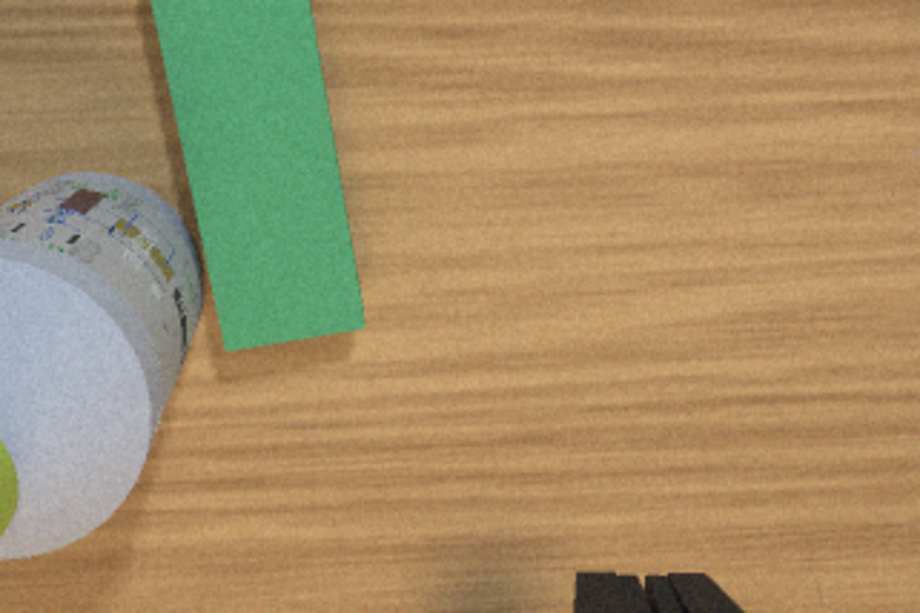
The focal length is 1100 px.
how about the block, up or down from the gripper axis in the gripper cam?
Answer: Shift up, then it points at the block.
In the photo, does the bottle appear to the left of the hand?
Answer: Yep.
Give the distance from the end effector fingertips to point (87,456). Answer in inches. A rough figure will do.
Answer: About 5 inches straight-line.
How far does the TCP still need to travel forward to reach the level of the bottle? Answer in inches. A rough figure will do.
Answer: It's 3 inches.
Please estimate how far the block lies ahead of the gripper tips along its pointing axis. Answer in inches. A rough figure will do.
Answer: 7 inches from the fingertips.
